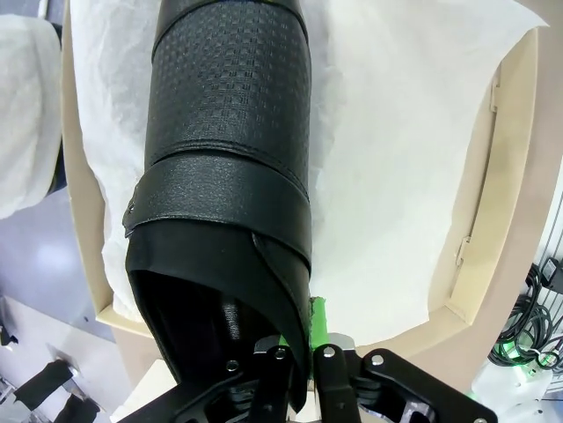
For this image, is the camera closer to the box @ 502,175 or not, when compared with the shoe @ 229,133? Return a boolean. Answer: false
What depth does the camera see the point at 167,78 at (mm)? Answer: It's roughly 106 mm from the lens.
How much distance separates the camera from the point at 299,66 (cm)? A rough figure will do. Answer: Its depth is about 11 cm.
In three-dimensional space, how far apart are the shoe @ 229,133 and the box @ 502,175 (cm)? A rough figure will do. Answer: 29 cm or so.
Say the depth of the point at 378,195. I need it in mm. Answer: That's 222 mm.
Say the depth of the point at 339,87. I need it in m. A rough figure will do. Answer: Approximately 0.18 m.
